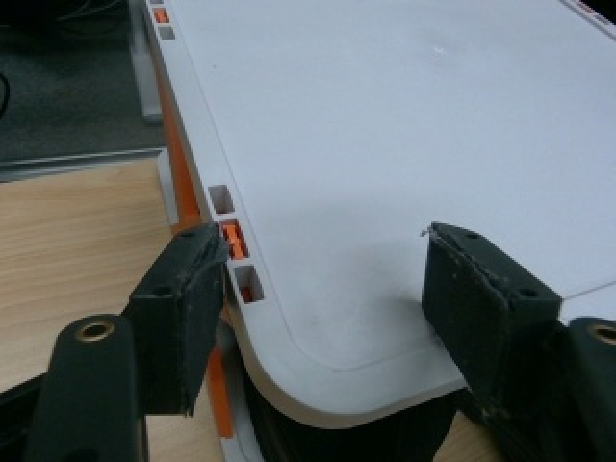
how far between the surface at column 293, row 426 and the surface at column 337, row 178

12.2 centimeters

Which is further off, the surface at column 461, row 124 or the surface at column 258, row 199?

the surface at column 461, row 124

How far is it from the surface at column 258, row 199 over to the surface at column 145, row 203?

23.7 centimeters

